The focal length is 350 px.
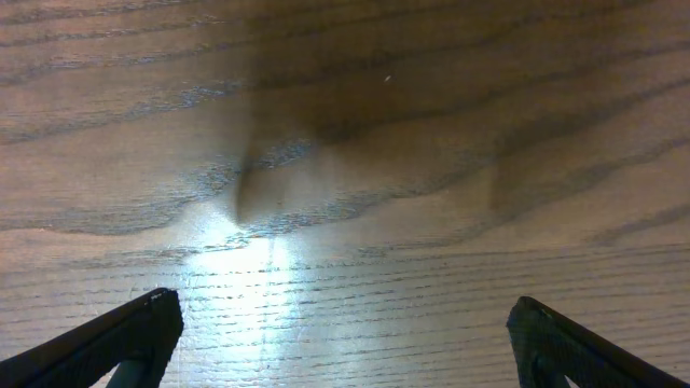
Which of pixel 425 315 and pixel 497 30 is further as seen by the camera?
pixel 425 315

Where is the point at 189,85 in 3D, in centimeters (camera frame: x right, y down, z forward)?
(-4.9, -3.5, 11.3)

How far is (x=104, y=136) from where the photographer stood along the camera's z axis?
0.387 ft

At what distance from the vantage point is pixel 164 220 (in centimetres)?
12.6

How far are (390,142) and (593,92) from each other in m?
0.066

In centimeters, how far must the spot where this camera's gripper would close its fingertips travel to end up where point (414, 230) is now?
4.5

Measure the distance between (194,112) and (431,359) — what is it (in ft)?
0.420

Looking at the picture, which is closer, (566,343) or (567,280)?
(566,343)

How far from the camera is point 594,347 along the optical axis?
6.7 centimetres

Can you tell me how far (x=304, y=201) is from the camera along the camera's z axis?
122 millimetres

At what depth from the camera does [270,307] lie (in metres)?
0.135

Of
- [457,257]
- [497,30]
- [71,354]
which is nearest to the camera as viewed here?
[71,354]

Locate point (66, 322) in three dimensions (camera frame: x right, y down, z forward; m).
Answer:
(-0.111, 0.052, 0.139)

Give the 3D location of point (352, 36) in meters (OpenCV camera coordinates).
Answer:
(0.003, -0.048, 0.107)

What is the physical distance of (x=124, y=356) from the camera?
73mm

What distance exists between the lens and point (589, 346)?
68 mm

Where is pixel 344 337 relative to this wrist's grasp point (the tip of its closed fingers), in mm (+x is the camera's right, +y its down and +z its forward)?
(1, 22, 43)

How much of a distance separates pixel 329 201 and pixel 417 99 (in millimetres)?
45

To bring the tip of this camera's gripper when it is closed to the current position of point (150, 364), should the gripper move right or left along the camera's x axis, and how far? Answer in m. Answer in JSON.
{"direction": "left", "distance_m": 0.046}

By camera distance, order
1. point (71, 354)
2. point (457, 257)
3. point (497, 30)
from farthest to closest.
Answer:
point (457, 257), point (497, 30), point (71, 354)

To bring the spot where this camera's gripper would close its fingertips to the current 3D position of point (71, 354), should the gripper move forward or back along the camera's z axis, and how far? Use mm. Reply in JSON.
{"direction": "back", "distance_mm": 32}

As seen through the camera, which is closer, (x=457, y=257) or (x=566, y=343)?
(x=566, y=343)

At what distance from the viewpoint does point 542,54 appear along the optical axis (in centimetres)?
10.7

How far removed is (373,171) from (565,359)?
0.237 ft

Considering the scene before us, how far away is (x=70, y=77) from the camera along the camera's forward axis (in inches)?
4.44

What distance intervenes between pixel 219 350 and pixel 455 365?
95 millimetres

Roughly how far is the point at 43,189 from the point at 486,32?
0.159m
